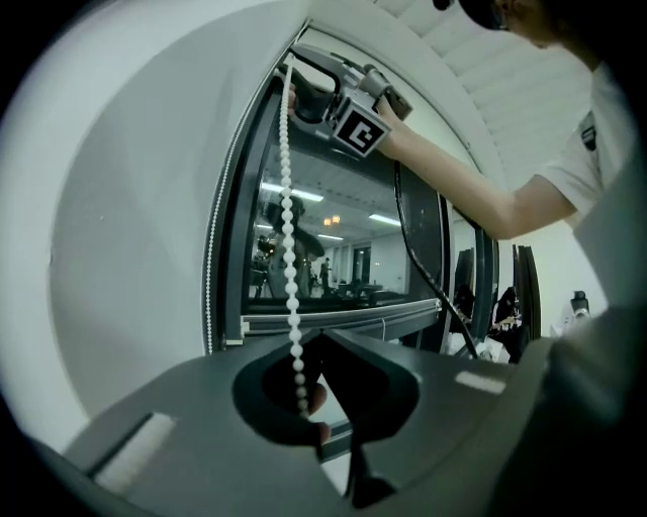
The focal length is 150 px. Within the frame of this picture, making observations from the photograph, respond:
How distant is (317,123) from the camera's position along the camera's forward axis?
0.546 feet

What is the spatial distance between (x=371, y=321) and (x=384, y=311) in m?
0.056

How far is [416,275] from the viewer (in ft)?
1.673

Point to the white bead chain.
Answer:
(288, 201)

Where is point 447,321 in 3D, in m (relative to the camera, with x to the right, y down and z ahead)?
(0.553, 0.286, 0.531)

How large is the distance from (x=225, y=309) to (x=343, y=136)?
32.9cm

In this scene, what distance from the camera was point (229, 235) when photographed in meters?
0.251

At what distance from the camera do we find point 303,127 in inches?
6.98

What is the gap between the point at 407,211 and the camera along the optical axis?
495mm

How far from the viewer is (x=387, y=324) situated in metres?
0.398

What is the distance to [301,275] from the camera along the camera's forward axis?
0.332m

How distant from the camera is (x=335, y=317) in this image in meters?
0.338

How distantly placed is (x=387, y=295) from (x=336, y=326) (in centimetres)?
20.6

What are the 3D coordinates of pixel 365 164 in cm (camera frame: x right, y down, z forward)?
(12.5, -26.9, 39.1)

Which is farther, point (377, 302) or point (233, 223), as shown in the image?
point (377, 302)

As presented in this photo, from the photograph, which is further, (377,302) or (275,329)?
(377,302)

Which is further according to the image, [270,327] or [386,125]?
[270,327]

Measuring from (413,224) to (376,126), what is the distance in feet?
1.523
